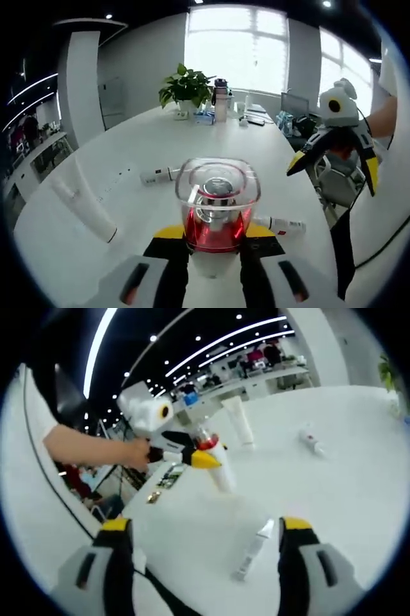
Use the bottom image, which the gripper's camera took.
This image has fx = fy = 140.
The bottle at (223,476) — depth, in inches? 9.8 inches
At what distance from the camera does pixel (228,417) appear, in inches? 33.2 inches
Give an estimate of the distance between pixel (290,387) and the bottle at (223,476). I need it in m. 3.350 metres
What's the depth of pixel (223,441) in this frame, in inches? 22.9 inches
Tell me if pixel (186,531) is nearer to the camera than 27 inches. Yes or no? yes
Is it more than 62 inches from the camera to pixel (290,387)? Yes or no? yes
